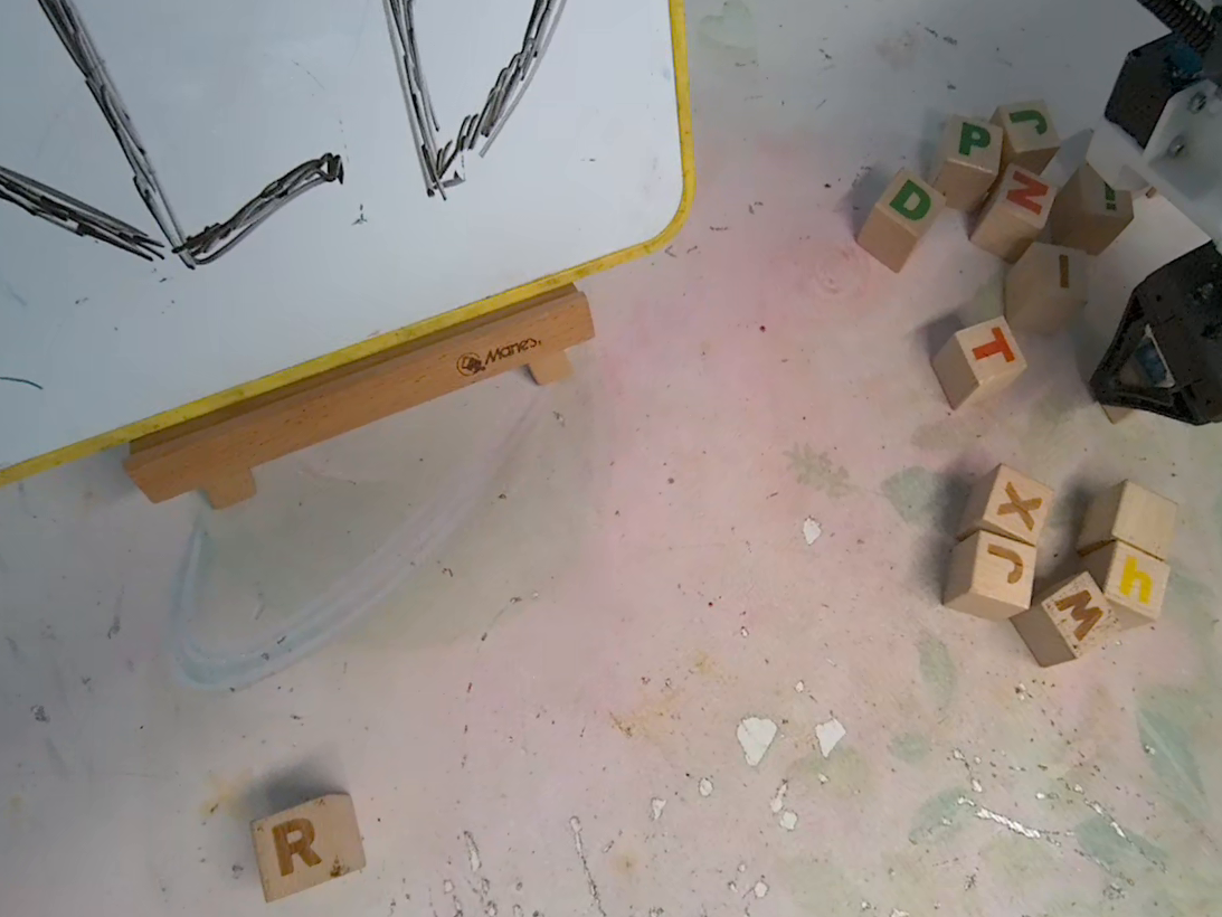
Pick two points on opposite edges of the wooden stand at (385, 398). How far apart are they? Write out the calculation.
Actual size ≈ 18.7 cm
Opposite edges: (140, 488), (592, 324)
Size in the image = √((592 − 140)² + (488 − 324)²) = 481 px
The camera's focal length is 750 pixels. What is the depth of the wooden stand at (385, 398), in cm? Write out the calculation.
Depth = focal length × actual size / size in the image = 750 × 18.7 / 481 = 29.2 cm
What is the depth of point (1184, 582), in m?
0.39
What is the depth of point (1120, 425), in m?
0.41
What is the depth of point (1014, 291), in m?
0.40
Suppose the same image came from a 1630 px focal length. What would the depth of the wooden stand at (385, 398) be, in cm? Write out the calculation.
Depth = focal length × actual size / size in the image = 1630 × 18.7 / 481 = 63.4 cm
